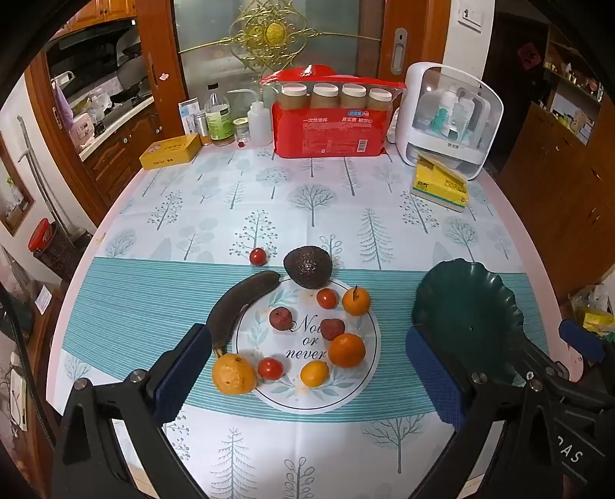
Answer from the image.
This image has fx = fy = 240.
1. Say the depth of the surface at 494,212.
0.465 m.
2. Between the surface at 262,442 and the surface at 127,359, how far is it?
0.241 m.
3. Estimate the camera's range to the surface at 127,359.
0.268 m.
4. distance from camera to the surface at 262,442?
0.223 m.
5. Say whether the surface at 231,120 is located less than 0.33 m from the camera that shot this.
No.
